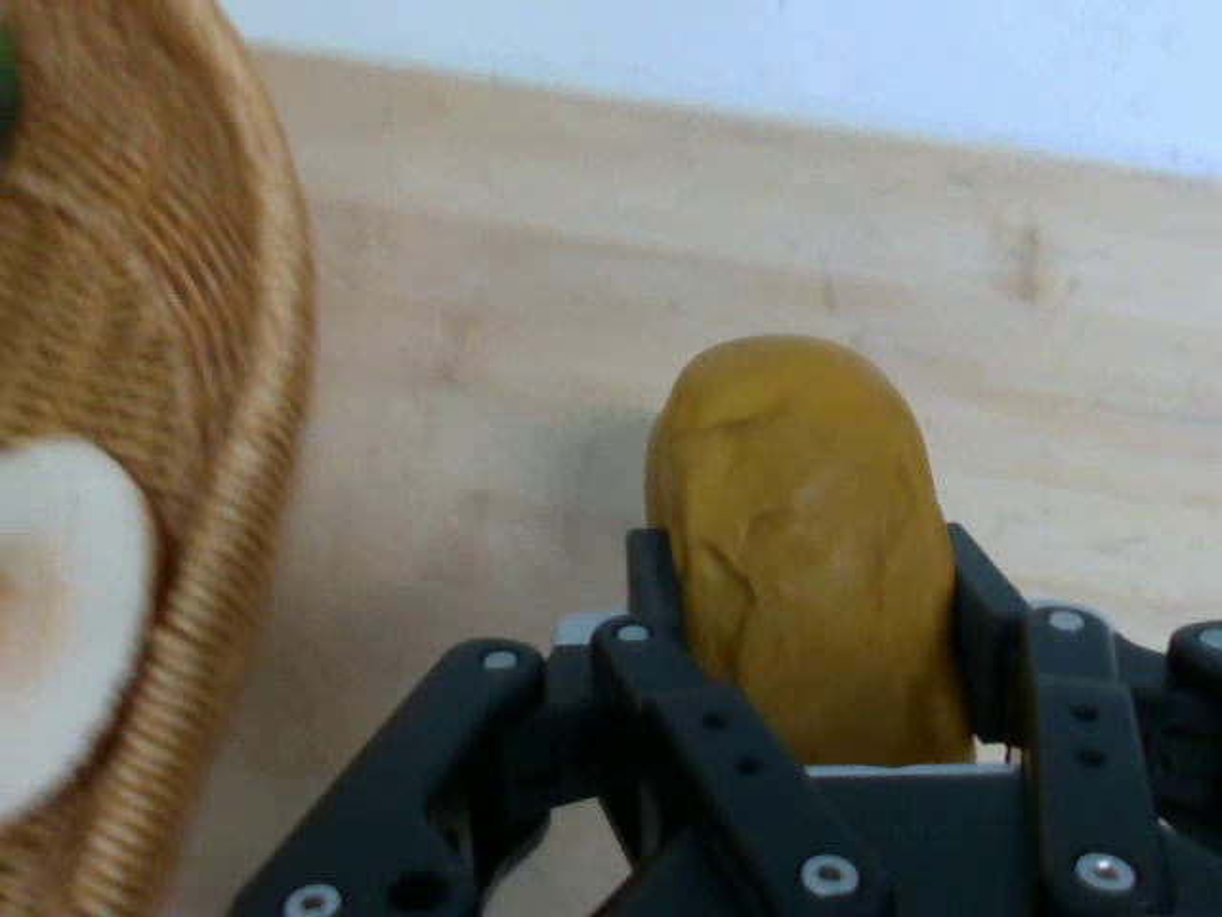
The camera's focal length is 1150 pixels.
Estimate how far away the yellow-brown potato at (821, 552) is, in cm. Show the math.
Physical span ≈ 4.0 cm
Endpoints: (677, 570), (948, 538)
Apparent span = √((948 - 677)² + (570 - 538)²) = 273 px
Depth = focal length × physical span / apparent span = 1150 × 4.0 / 273 = 16.8 cm
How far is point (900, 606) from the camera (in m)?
0.165
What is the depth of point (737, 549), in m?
0.169
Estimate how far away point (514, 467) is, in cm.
27.5
